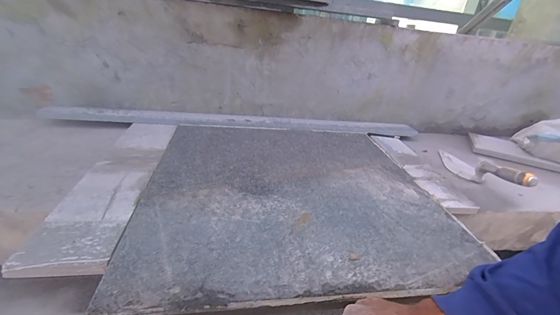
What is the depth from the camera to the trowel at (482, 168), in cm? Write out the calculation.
Edges: (442, 162), (537, 185)
True size parallel to the image plane ≈ 26.4 cm
Apparent size = √((537 − 442)² + (185 − 162)²) = 98 px
Focal length ≈ 270 px
Depth = focal length × true size / apparent size = 270 × 26.4 / 98 = 72.7 cm
